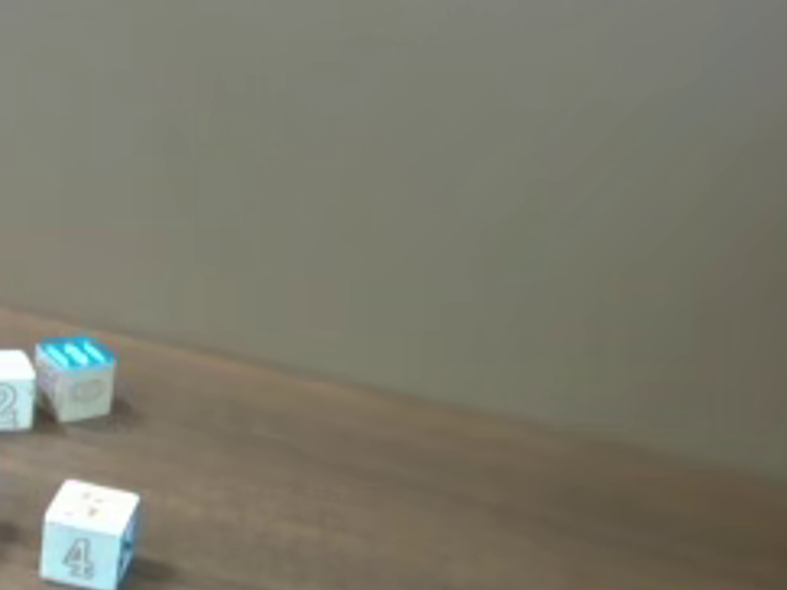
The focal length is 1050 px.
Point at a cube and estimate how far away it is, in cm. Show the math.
Pixel: (92, 517)
Edge pixels: (80, 584), (100, 489)
Size in the image = sqrt((100 - 80)**2 + (584 - 489)**2) = 97 px
Actual size ~ 3.7 cm
Distance = focal length * actual size / size in the image = 1050 * 3.7 / 97 = 40.1 cm
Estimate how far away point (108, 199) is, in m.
0.600
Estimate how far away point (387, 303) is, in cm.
61.2
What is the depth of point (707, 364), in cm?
61.1
